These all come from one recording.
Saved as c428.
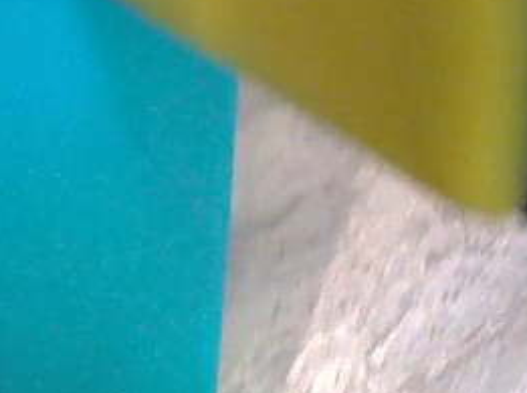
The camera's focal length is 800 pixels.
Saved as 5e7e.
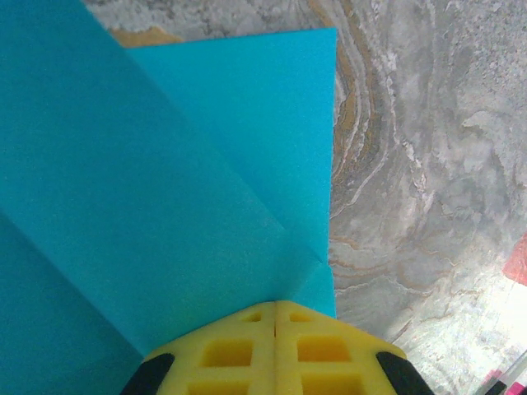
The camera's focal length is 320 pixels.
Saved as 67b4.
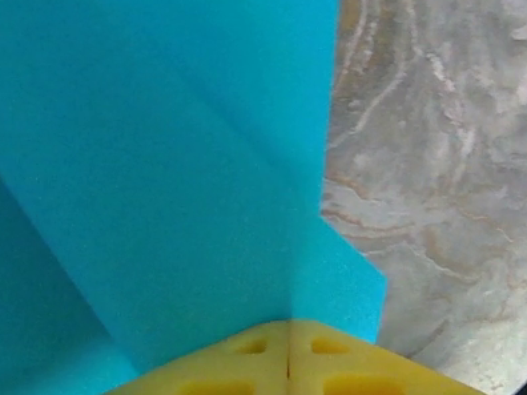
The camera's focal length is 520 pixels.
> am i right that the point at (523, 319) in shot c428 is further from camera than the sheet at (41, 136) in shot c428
Yes.
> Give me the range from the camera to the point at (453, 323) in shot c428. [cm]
12.7
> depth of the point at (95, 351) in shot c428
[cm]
7.4
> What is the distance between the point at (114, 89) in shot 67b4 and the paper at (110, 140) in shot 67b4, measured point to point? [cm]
0.7
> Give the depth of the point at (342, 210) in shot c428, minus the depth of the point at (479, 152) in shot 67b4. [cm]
-5.7
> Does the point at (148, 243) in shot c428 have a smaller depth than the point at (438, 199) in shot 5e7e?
Yes.
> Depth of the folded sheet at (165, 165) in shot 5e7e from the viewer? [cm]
6.0
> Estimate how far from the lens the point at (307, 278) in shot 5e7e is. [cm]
9.4
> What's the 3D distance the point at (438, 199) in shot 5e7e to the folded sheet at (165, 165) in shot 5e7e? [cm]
11.6
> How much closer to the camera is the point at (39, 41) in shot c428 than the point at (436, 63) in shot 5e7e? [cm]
3.8
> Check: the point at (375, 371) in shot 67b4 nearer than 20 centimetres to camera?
Yes.
